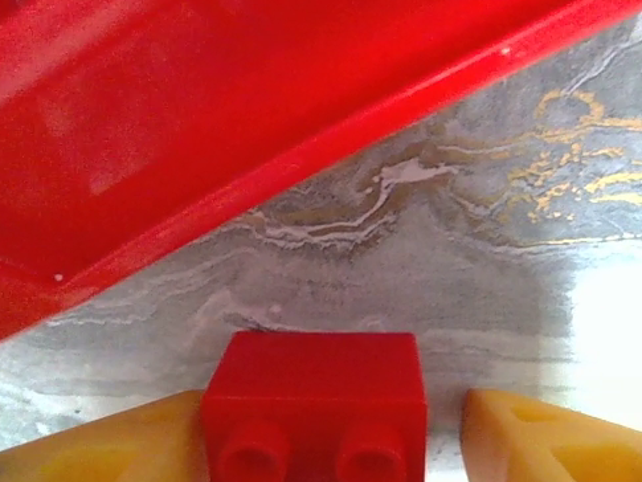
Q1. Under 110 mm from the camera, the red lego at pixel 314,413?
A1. Yes

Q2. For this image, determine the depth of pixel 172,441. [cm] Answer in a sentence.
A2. From the viewpoint of this photo, pixel 172,441 is 7.2 cm away.

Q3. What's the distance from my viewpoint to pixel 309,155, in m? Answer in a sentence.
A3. The distance between the lens and pixel 309,155 is 0.047 m.

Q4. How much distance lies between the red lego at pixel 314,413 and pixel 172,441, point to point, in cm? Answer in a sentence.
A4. Going straight from the red lego at pixel 314,413 to pixel 172,441 covers 2.0 cm.

